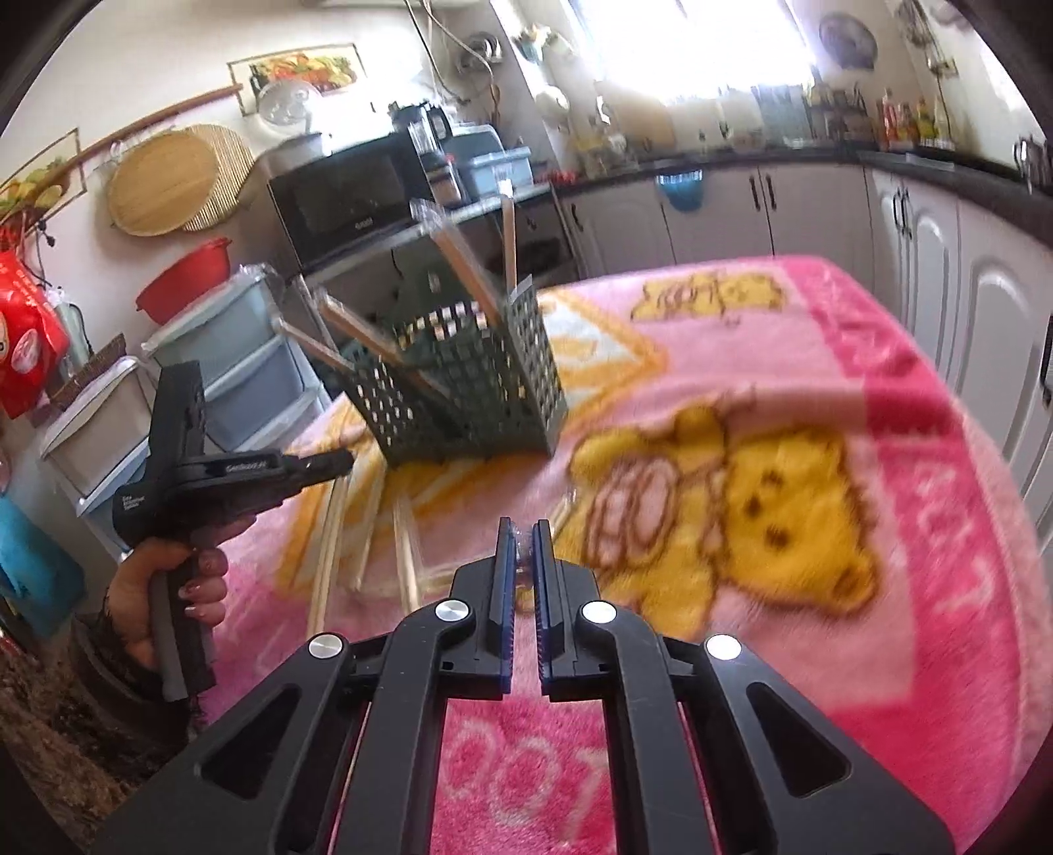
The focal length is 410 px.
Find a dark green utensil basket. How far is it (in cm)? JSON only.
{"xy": [506, 402], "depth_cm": 29.6}
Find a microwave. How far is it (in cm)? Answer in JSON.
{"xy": [334, 203], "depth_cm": 79.0}
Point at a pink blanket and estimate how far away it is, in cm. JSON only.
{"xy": [776, 476], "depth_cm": 21.4}
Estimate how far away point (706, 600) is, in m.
0.172
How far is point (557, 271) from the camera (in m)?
1.547
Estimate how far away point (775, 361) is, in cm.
30.5
